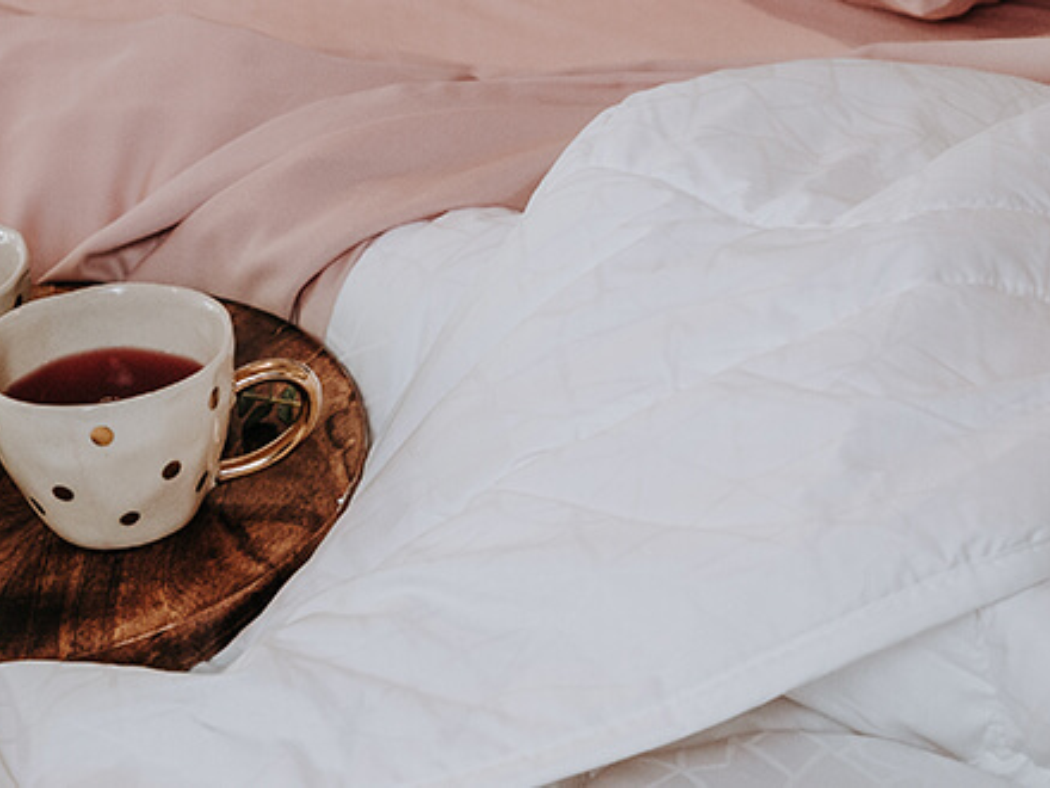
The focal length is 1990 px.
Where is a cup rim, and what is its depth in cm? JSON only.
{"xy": [89, 297], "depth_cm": 70.8}
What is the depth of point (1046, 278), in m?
0.658
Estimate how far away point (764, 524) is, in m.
0.571
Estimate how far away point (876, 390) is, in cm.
60.1
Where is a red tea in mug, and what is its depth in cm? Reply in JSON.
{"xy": [101, 378], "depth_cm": 70.8}
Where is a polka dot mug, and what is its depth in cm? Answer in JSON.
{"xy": [122, 407], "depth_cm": 63.5}
